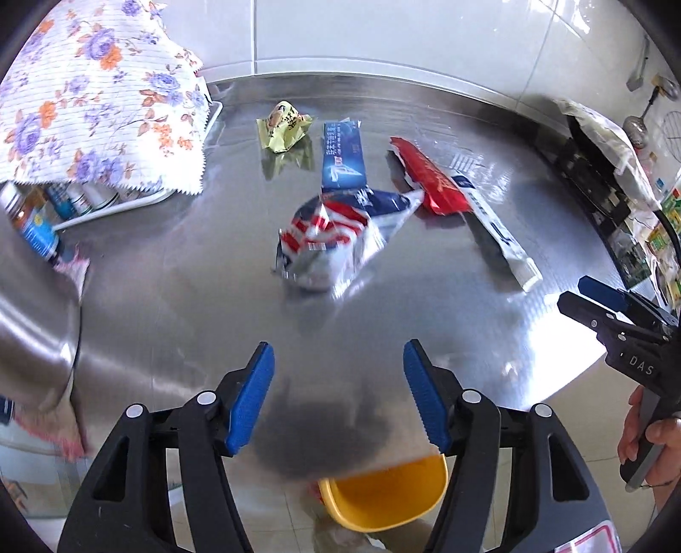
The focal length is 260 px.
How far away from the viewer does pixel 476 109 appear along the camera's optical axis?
427 millimetres

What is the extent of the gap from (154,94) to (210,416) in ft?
1.042

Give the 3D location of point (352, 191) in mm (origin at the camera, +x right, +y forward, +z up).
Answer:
(8, 158, 55)

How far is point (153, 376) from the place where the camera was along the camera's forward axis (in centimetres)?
14.5

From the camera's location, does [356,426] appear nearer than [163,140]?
Yes

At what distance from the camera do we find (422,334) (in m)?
0.184

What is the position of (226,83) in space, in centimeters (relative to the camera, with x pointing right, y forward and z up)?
(-19.7, 33.0, 34.2)

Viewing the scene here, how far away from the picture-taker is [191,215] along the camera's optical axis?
222 millimetres

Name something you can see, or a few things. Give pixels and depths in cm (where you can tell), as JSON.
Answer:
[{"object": "yellow wrapper", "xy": [283, 126], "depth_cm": 26.4}, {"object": "blue box", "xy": [343, 155], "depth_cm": 24.0}, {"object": "floral cloth", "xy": [98, 102]}, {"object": "yellow bin", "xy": [383, 494]}, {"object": "steel counter", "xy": [170, 298], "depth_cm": 17.7}, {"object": "crumpled red-white-blue bag", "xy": [336, 238], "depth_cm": 13.9}]

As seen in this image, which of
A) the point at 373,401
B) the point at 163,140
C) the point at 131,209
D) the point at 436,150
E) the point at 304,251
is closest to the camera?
the point at 304,251

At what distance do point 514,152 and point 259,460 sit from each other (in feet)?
1.961

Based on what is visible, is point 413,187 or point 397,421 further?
point 413,187

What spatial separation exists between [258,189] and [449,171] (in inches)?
9.03

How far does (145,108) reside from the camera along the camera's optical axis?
174 millimetres

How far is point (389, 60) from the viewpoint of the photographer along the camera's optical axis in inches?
13.39

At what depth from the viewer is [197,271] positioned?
19.2 cm

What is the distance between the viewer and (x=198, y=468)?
0.045 meters

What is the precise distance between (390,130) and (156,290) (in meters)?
0.362
